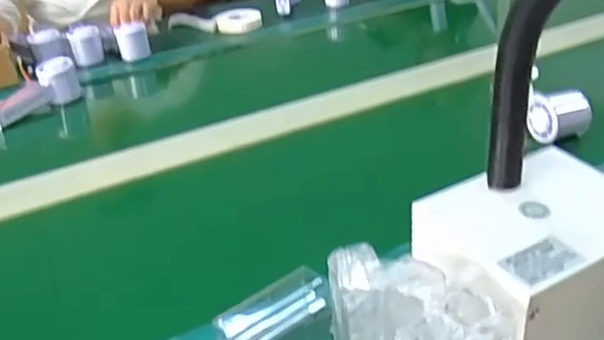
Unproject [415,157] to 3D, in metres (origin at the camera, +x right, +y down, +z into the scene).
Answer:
(0.154, -0.018, 0.856)

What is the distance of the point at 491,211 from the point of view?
505mm

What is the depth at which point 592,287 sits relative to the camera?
457 mm

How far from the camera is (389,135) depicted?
33.67 inches

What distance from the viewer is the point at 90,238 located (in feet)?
2.48

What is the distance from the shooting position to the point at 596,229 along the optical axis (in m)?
0.47

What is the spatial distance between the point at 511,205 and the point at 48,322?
51.6cm

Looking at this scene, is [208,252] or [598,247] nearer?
[598,247]

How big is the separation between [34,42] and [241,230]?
1.819 feet

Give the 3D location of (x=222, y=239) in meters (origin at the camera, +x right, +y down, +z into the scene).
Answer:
(-0.104, 0.091, 0.840)

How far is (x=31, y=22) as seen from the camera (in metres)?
1.54

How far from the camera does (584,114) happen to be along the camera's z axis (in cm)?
76.7

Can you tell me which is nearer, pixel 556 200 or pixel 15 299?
pixel 556 200

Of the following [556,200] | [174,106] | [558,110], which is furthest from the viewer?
[174,106]

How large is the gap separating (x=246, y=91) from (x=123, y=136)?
1.184ft

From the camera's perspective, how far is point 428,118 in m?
0.84

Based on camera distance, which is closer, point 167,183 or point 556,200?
point 556,200

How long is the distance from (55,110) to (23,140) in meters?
0.07

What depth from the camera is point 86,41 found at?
1124mm

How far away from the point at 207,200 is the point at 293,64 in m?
0.92

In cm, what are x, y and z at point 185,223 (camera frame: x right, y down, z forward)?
(-14.8, 6.8, 81.9)

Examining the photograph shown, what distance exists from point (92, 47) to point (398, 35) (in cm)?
91.3

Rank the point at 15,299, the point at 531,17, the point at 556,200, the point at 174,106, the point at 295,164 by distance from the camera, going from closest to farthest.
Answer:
the point at 531,17 → the point at 556,200 → the point at 15,299 → the point at 295,164 → the point at 174,106
